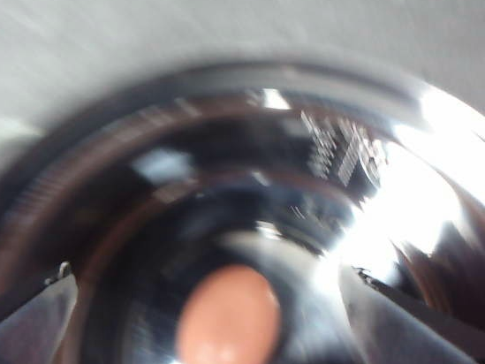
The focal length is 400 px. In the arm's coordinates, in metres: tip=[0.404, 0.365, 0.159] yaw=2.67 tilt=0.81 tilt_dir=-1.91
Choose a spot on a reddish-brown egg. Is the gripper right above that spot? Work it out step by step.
Reddish-brown egg: pixel (229, 322)
Spot straight below the gripper: (221, 299)
Error right in the image ≈ 0.003 m
Error up in the image ≈ -0.010 m
Image right, in the arm's axes = (cos(yaw), sin(yaw)) = (cos(2.67), sin(2.67)) = (-0.891, 0.454)
Image up, in the arm's axes = (-sin(yaw), cos(yaw)) = (-0.454, -0.891)
Move = error right × image right + error up × image up = 0.003 × (-0.891, 0.454) + (-0.010) × (-0.454, -0.891) = (0.002, 0.010) m
Target = tip + move = (0.404, 0.365) + (0.002, 0.010) = (0.406, 0.375) m
Length of the move = √(0.002² + 0.010²) = 0.010 m
Lined up (within 0.02 m)? 0.010 < 0.02, so yes
